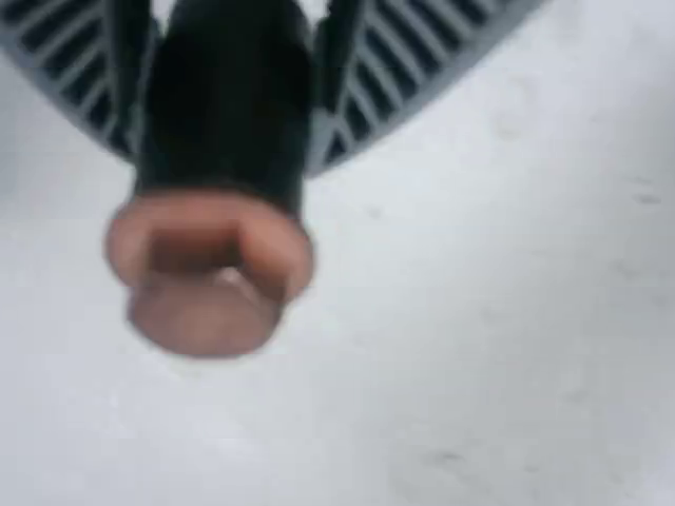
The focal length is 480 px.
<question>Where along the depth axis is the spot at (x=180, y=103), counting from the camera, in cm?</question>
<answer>About 10.4 cm.</answer>
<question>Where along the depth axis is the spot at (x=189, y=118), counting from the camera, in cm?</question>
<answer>About 10.1 cm.</answer>
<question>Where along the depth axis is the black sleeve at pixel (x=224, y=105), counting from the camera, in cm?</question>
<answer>About 10.3 cm.</answer>
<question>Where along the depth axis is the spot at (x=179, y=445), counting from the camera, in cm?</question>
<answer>About 20.7 cm.</answer>
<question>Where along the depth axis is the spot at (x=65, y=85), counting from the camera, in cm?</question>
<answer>About 10.1 cm.</answer>
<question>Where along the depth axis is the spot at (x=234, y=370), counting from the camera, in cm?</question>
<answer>About 22.2 cm.</answer>
